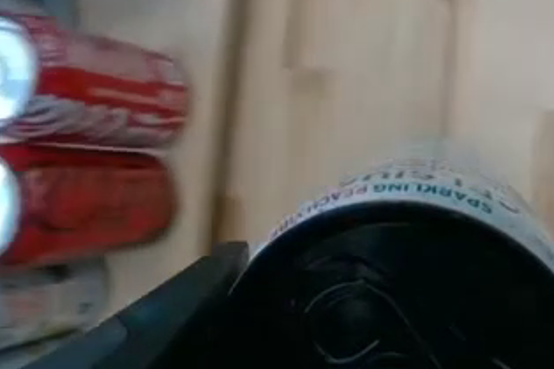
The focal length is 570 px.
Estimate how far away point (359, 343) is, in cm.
7.9
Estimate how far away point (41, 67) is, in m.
0.267
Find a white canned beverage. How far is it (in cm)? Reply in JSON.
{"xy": [411, 348], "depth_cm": 7.8}
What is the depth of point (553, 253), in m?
0.085
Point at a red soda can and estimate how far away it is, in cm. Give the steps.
Pixel: (43, 205)
Opposite edges: (55, 147), (55, 262)
Apparent size = 262 - 147 = 115 px
Physical size ~ 5.9 cm
Depth = focal length * physical size / apparent size = 570 * 5.9 / 115 = 29.2 cm
